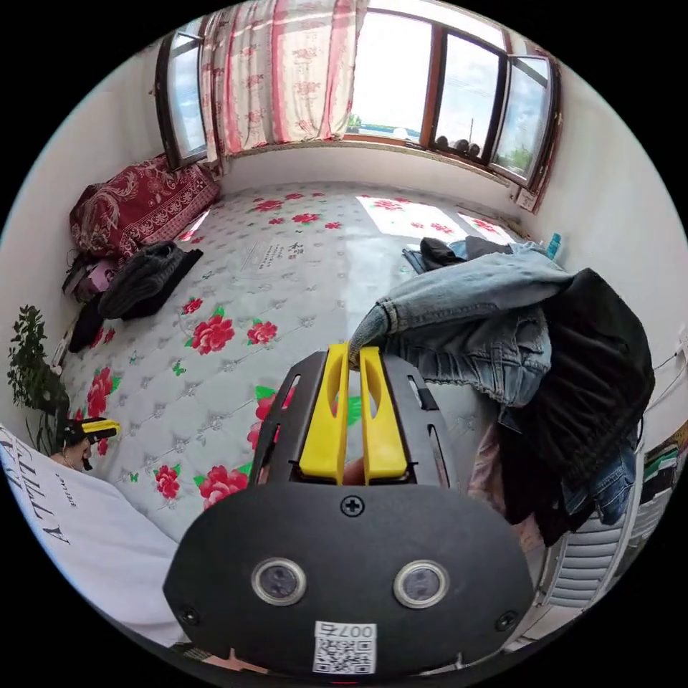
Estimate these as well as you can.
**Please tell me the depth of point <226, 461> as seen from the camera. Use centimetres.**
Roughly 32 cm from the viewpoint.

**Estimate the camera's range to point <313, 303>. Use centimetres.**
I'd estimate 55 cm.

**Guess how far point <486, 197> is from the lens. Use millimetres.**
About 1130 mm.

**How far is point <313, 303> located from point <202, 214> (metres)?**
Best guess: 1.30 m.

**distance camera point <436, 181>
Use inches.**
Somewhere near 43 in.

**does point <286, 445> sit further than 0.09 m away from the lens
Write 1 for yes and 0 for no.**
0

